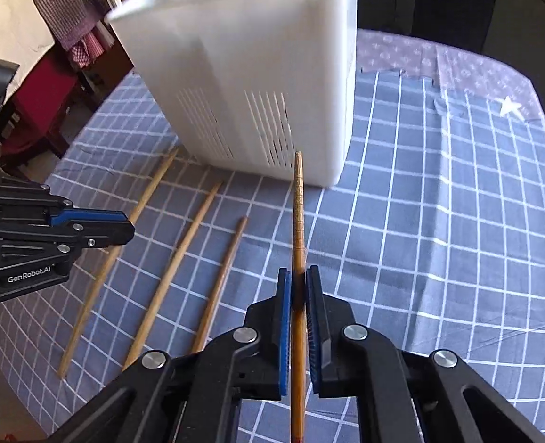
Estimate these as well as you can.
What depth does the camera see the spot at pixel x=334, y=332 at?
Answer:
84 mm
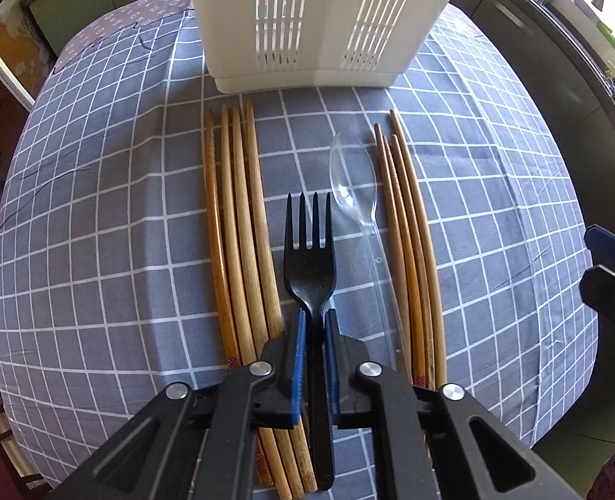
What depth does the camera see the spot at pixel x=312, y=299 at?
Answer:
124 mm
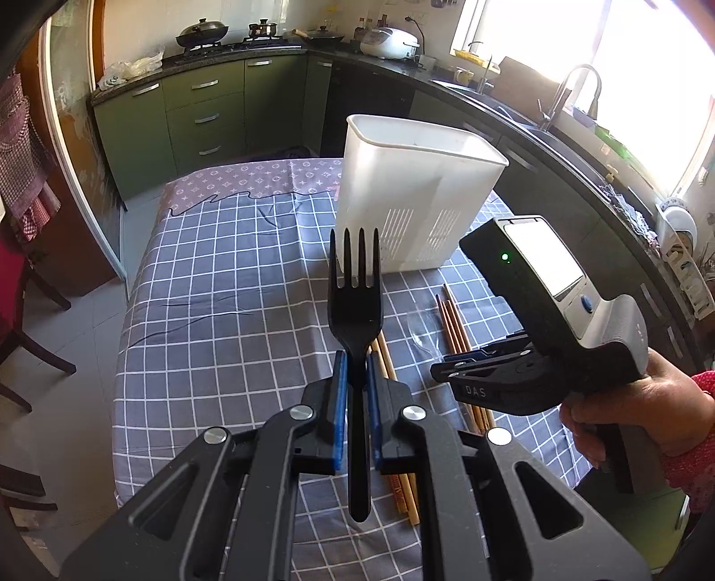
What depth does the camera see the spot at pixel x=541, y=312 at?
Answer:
114 mm
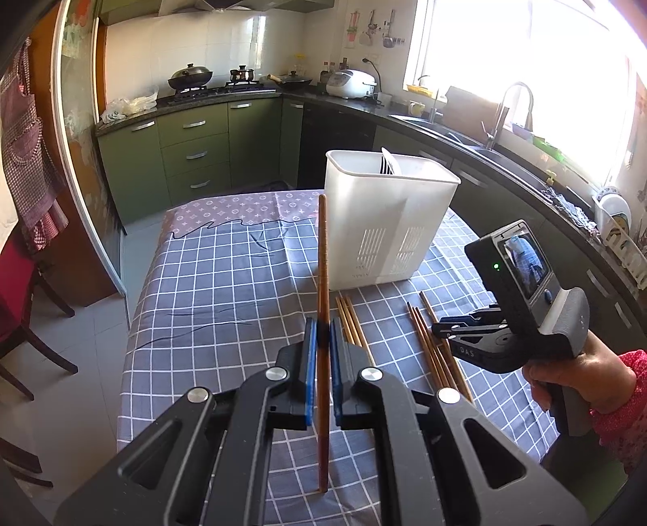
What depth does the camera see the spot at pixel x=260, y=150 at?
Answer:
1667 mm
